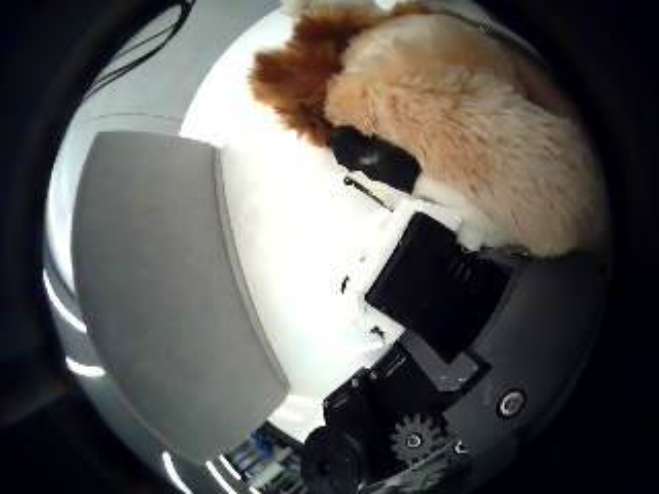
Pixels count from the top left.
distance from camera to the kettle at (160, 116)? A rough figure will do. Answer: The camera can't see the kettle from here.
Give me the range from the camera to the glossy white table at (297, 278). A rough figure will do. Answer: Maybe 4in.
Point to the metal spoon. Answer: There isn't a metal spoon in this view.
